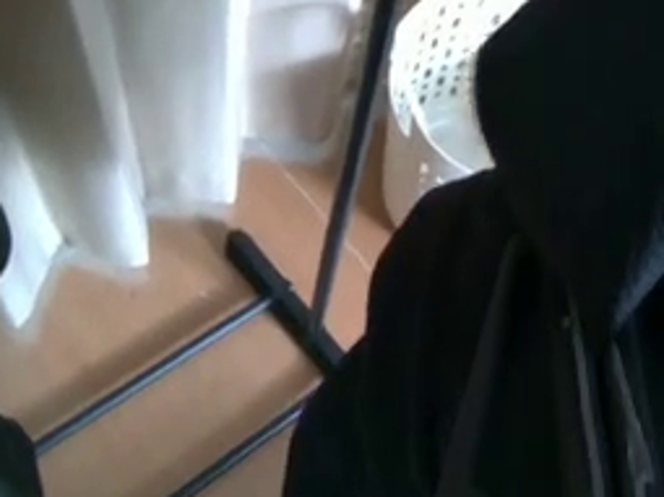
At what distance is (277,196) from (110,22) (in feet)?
1.730

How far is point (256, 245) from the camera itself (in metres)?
1.351

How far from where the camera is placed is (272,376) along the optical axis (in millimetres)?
1261

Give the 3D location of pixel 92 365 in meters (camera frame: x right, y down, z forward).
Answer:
(-0.317, 0.163, 1.249)

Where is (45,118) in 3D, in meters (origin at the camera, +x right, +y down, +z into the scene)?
(-0.296, -0.138, 0.994)

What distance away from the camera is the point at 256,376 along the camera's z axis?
4.128ft

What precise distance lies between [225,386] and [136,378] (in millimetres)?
116

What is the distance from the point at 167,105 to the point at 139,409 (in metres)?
0.415

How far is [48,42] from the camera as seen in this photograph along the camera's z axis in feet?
2.855

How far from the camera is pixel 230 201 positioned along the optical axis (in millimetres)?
1366

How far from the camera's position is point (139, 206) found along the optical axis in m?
1.240

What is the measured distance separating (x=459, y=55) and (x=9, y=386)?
2.673 ft

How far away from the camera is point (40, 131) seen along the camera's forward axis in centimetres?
101.6

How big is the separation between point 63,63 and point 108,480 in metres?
0.550

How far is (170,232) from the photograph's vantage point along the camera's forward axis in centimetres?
136.4

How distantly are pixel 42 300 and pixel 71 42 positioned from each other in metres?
0.521

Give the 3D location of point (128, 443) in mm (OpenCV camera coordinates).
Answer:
(-260, 261, 1194)

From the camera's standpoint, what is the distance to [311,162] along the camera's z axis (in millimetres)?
1462
